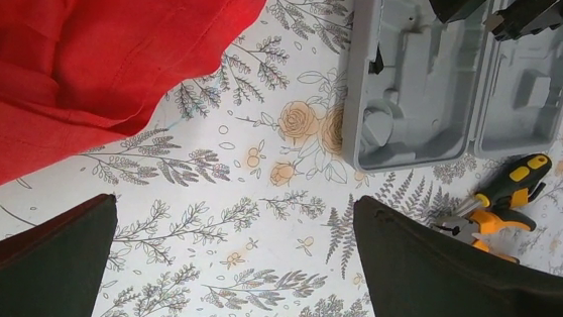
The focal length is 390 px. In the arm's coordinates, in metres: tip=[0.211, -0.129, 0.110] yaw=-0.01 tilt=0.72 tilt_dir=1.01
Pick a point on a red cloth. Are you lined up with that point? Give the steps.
Red cloth: at (64, 15)
Where the gripper would land if it went straight down: (164, 141)
Offset right in the picture ≈ -0.050 m
Offset up in the picture ≈ 0.071 m
Picture right, in the arm's axes = (cos(yaw), sin(yaw)) = (cos(-0.01), sin(-0.01)) = (1.000, -0.010)
Picture up, in the arm's axes = (-sin(yaw), cos(yaw)) = (0.010, 1.000)
Move = offset right × picture right + offset up × picture up = -0.050 × (1.000, -0.010) + 0.071 × (0.010, 1.000) = (-0.049, 0.071) m
Target = tip + move = (0.211, -0.129) + (-0.049, 0.071) = (0.162, -0.058) m
Distance to move = √((-0.049)² + 0.071²) = 0.086 m
Lined up (within 0.02 m)? 0.086 ≥ 0.02, so no
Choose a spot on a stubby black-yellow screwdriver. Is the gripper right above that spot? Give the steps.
Stubby black-yellow screwdriver: at (517, 187)
Where the gripper would land if it went straight down: (164, 141)
Offset right in the picture ≈ 0.335 m
Offset up in the picture ≈ -0.075 m
Picture right, in the arm's axes = (cos(yaw), sin(yaw)) = (cos(-0.01), sin(-0.01)) = (1.000, -0.010)
Picture up, in the arm's axes = (-sin(yaw), cos(yaw)) = (0.010, 1.000)
Move = offset right × picture right + offset up × picture up = 0.335 × (1.000, -0.010) + (-0.075) × (0.010, 1.000) = (0.334, -0.078) m
Target = tip + move = (0.211, -0.129) + (0.334, -0.078) = (0.545, -0.207) m
Distance to move = √(0.334² + (-0.078)²) = 0.343 m
Lined up (within 0.02 m)? 0.343 ≥ 0.02, so no
